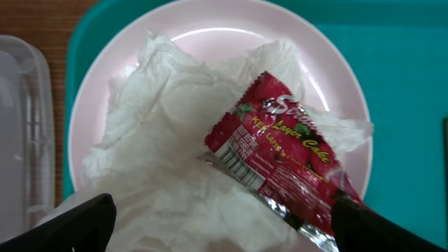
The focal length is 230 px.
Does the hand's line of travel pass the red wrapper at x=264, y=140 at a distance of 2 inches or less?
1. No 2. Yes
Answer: 2. Yes
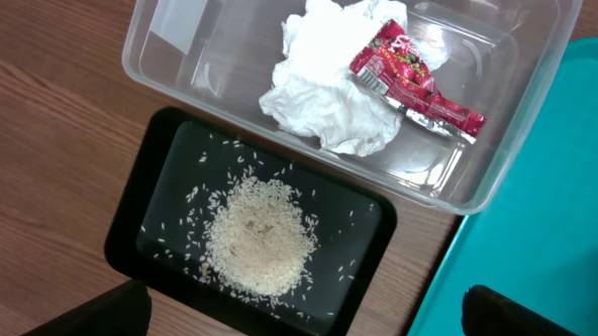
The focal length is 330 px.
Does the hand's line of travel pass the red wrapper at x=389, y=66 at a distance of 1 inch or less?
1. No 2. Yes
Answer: 1. No
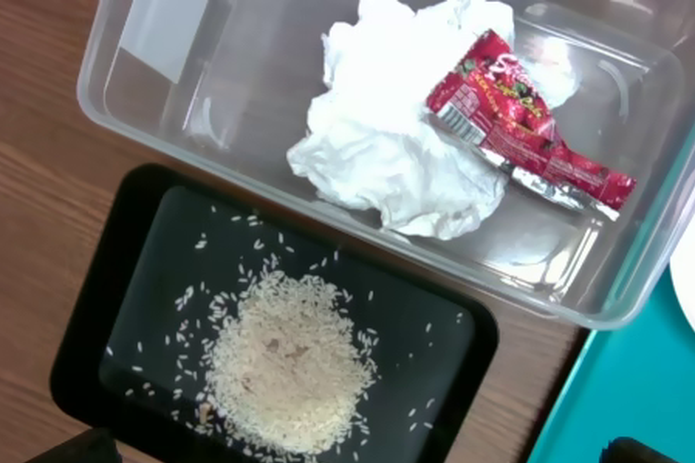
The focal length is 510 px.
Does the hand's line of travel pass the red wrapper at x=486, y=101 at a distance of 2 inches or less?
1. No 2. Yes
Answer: 1. No
